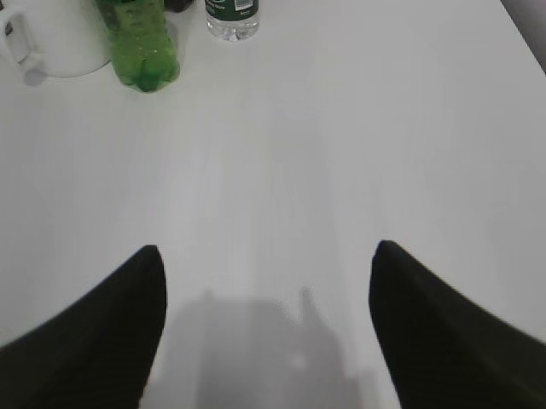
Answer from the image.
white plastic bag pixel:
White plastic bag not found
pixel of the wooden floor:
Not in frame
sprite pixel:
141,43
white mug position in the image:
51,38
